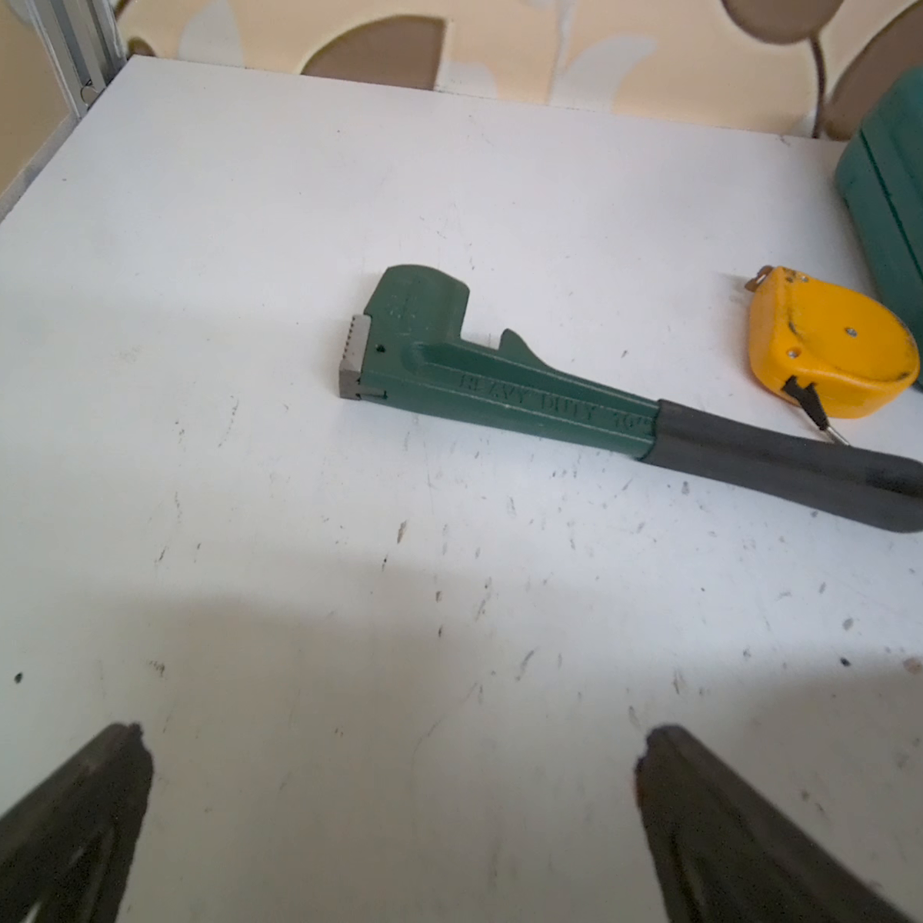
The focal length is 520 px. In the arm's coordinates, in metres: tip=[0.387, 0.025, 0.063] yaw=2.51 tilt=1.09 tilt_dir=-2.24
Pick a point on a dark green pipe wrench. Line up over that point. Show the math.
Dark green pipe wrench: pixel (411, 367)
Going straight down, the gripper lands at: (383, 780)
Error right in the picture ≈ 0.008 m
Error up in the picture ≈ 0.121 m
Picture right, in the arm's axes = (cos(yaw), sin(yaw)) = (cos(2.51), sin(2.51)) = (-0.807, 0.590)
Picture up, in the arm's axes = (-sin(yaw), cos(yaw)) = (-0.590, -0.807)
Move = error right × picture right + error up × picture up = 0.008 × (-0.807, 0.590) + 0.121 × (-0.590, -0.807) = (-0.078, -0.093) m
New position = tip + move = (0.387, 0.025) + (-0.078, -0.093) = (0.309, -0.068) m
Distance to move = √((-0.078)² + (-0.093)²) = 0.121 m
Lined up to begin with (within 0.02 m)? 0.121 ≥ 0.02, so no
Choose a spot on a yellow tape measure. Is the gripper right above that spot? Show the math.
Yellow tape measure: pixel (831, 348)
Going straight down, the gripper lands at: (383, 780)
Error right in the picture ≈ 0.178 m
Error up in the picture ≈ 0.139 m
Picture right, in the arm's axes = (cos(yaw), sin(yaw)) = (cos(2.51), sin(2.51)) = (-0.807, 0.590)
Picture up, in the arm's axes = (-sin(yaw), cos(yaw)) = (-0.590, -0.807)
Move = error right × picture right + error up × picture up = 0.178 × (-0.807, 0.590) + 0.139 × (-0.590, -0.807) = (-0.226, -0.007) m
New position = tip + move = (0.387, 0.025) + (-0.226, -0.007) = (0.161, 0.018) m
Distance to move = √((-0.226)² + (-0.007)²) = 0.226 m
Lined up (within 0.02 m)? 0.226 ≥ 0.02, so no
